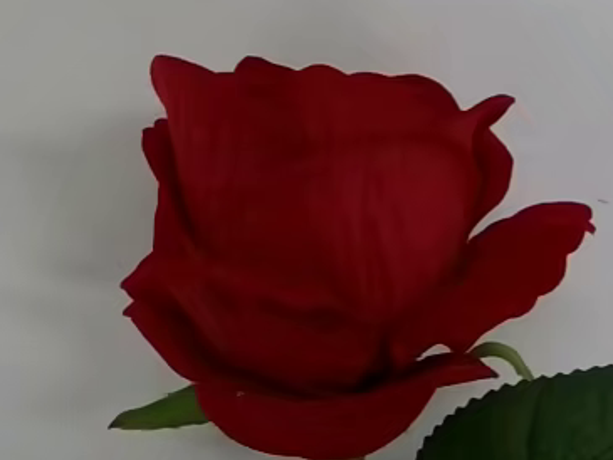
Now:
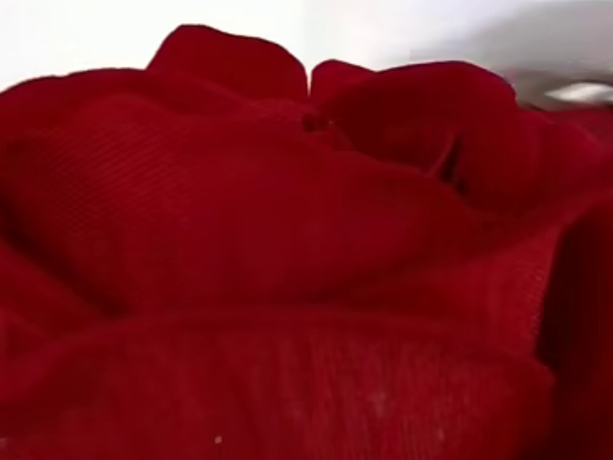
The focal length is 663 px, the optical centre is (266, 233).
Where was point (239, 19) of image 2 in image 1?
out of view
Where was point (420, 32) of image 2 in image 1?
out of view
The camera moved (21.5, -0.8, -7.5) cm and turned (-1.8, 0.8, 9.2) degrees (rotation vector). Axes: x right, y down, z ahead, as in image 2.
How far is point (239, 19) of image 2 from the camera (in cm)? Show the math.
Same point in image 1: out of view, so can't triangulate
Depth: about 26.1 cm
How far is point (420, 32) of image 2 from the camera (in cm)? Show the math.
Same point in image 1: out of view, so can't triangulate
Depth: about 27.1 cm
